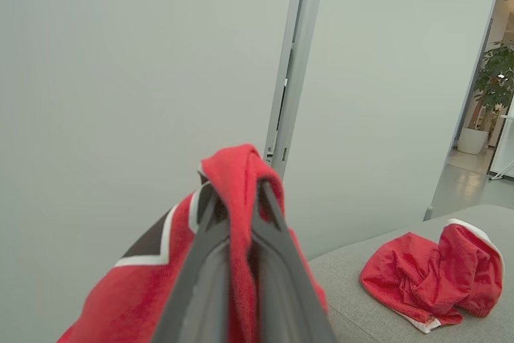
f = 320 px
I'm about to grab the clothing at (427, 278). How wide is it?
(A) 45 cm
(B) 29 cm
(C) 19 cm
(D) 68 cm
C

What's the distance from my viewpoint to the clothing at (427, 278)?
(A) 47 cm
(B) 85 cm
A

